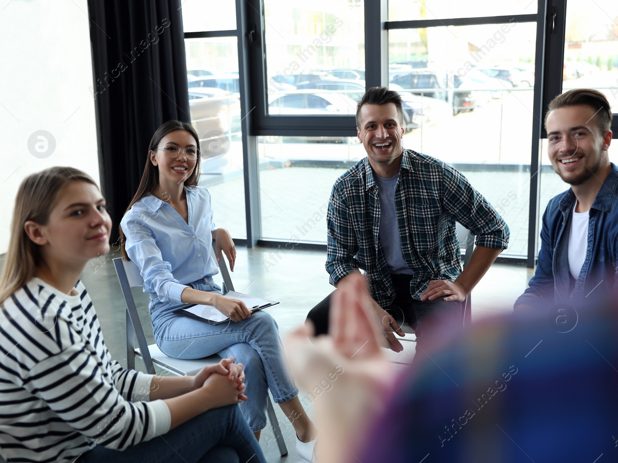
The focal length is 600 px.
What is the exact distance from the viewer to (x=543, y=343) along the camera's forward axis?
21.8 inches

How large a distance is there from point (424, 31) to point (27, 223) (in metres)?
3.48

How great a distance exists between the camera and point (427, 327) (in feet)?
6.84

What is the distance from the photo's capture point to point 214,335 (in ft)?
6.41

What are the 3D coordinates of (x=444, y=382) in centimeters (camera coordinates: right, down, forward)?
(13, 14, 56)

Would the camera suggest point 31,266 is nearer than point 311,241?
Yes

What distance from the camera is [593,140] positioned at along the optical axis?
1.75 meters

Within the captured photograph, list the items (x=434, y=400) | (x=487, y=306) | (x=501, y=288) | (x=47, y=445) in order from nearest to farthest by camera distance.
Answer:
(x=434, y=400)
(x=487, y=306)
(x=47, y=445)
(x=501, y=288)

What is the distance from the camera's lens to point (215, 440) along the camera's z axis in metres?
1.39

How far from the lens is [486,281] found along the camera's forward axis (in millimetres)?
3876

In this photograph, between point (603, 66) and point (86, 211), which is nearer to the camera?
point (86, 211)

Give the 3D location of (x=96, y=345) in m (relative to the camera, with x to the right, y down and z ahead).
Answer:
(-0.49, 0.26, 1.38)

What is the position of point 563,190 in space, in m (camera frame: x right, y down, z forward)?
(1.73, -0.28, 4.10)

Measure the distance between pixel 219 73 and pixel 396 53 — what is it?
1.47m

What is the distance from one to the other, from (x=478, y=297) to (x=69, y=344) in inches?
111

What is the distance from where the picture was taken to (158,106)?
4.73 meters

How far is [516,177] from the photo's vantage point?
4156mm

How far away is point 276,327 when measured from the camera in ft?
6.63

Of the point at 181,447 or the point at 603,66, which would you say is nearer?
the point at 181,447

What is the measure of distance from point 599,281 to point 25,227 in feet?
4.68

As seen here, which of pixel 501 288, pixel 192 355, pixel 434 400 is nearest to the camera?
pixel 434 400

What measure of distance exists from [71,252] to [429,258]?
1.38 metres

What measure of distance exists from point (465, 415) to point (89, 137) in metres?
5.06
